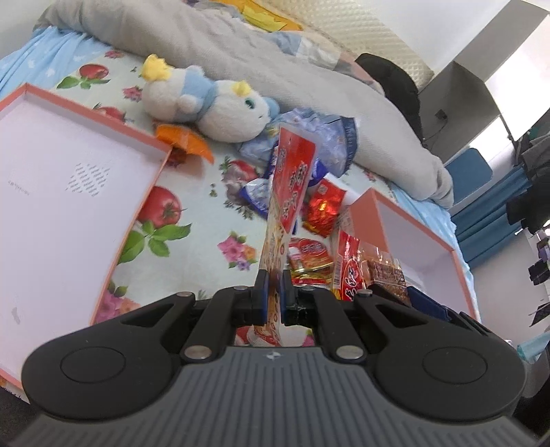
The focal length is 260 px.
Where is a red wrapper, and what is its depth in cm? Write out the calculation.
Position in the image: (323, 207)
Edge pixels: (309, 201), (338, 213)
Span in the image = √((338 - 309)² + (213 - 201)²) = 31 px
Physical span ≈ 5.9 cm
Depth = focal length × physical span / span in the image = 260 × 5.9 / 31 = 49.5 cm
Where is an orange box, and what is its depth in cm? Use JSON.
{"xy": [430, 264], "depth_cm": 56.0}
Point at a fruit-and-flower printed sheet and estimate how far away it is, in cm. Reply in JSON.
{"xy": [195, 236], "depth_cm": 31.5}
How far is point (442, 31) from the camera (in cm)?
133.2
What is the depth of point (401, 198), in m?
0.769
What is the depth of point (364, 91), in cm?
84.3
